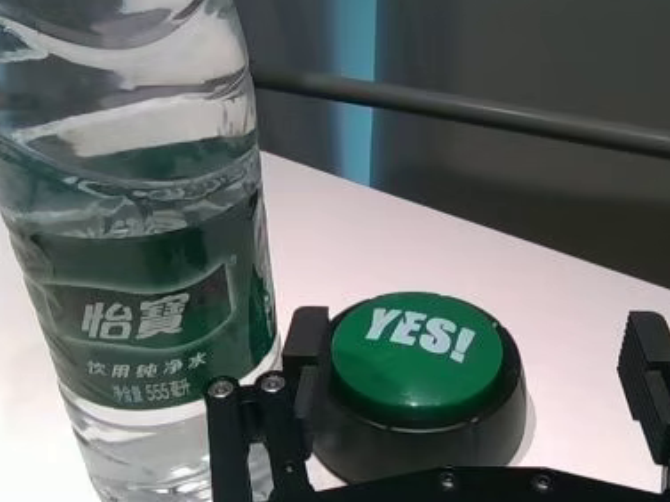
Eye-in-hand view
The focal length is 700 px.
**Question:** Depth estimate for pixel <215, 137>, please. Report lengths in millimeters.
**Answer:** 160

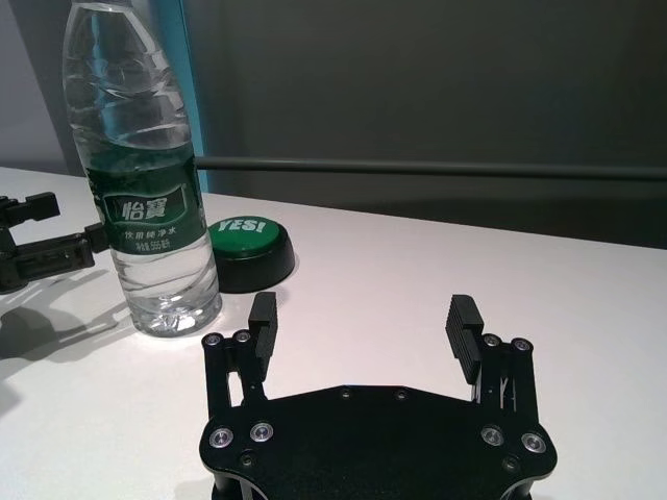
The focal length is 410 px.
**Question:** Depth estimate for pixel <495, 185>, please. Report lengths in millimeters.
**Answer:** 890

